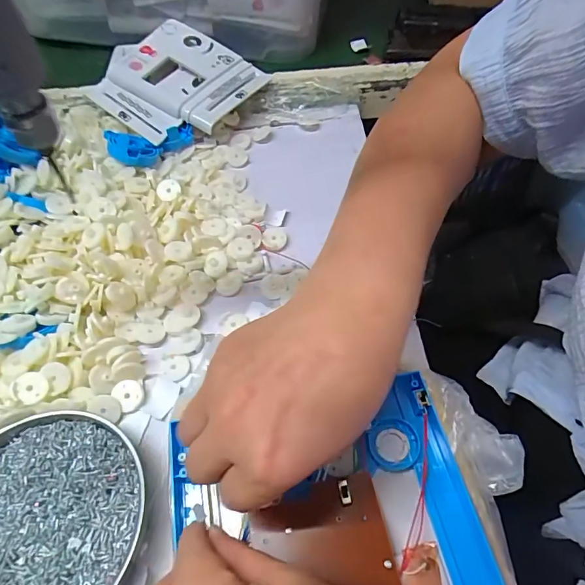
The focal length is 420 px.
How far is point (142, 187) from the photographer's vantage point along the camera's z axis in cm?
40.3

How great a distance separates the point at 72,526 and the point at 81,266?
18.9 centimetres

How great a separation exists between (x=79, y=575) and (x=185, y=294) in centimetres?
20.0

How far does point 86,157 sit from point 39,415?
0.818 ft

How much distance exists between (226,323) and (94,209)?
0.160 m

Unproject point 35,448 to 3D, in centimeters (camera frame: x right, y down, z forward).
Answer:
(-17.3, 10.5, 28.2)

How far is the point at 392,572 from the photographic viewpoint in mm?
218

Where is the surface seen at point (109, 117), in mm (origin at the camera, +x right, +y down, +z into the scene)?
(-205, -196, 471)

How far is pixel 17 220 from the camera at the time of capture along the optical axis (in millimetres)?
363

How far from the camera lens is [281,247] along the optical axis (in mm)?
388

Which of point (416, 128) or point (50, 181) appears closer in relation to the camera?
point (416, 128)

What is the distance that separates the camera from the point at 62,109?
0.498 metres

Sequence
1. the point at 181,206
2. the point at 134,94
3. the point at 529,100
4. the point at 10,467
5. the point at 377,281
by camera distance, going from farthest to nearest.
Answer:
1. the point at 134,94
2. the point at 181,206
3. the point at 10,467
4. the point at 529,100
5. the point at 377,281

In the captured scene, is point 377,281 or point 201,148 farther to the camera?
point 201,148

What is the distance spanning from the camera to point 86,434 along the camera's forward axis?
0.281 m

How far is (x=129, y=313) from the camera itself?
0.350m

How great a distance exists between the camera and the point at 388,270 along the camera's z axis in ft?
0.668

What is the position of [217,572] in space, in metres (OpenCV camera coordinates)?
(-0.029, 0.109, 0.163)

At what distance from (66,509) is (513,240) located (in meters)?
0.888

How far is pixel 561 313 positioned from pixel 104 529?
398 millimetres

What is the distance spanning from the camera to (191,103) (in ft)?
1.495

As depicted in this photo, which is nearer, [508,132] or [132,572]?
[132,572]

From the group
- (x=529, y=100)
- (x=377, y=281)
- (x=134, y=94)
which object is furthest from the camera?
(x=134, y=94)
